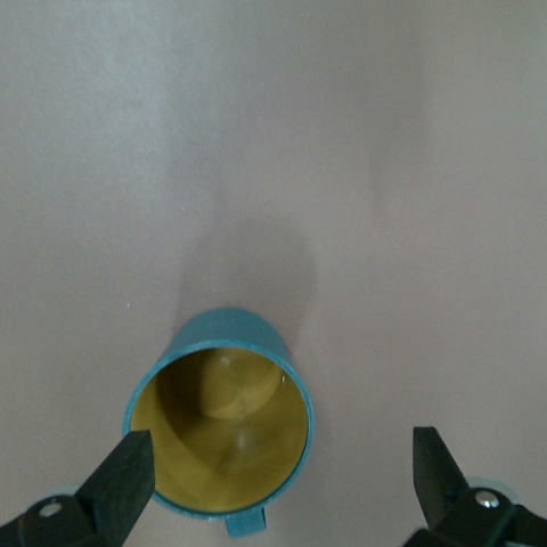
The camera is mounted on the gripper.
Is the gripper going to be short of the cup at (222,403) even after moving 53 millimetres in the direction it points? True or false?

True

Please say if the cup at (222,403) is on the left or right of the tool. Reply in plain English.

With respect to the fingers, the cup at (222,403) is located on the left.

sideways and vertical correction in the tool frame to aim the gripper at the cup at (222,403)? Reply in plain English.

To line the gripper up with the cup at (222,403) in its own frame, it should move 45 millimetres to the left and 35 millimetres down.

